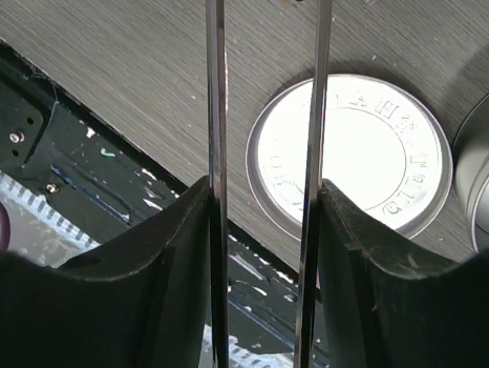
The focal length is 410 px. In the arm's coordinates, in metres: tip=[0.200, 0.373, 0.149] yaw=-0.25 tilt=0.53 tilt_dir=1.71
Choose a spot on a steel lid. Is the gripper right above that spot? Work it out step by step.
Steel lid: pixel (387, 157)
Spot straight below the gripper: (313, 88)
Offset right in the image ≈ 0.052 m
Offset up in the image ≈ -0.046 m
Image right, in the arm's axes = (cos(yaw), sin(yaw)) = (cos(-0.25), sin(-0.25)) = (0.969, -0.247)
Image up, in the arm's axes = (-sin(yaw), cos(yaw)) = (0.247, 0.969)
Move = offset right × image right + offset up × image up = 0.052 × (0.969, -0.247) + (-0.046) × (0.247, 0.969) = (0.039, -0.057) m
Target = tip + move = (0.200, 0.373) + (0.039, -0.057) = (0.239, 0.316) m
Distance to move = √(0.039² + (-0.057)²) = 0.069 m
Lined up (within 0.02 m)? 0.069 ≥ 0.02, so no
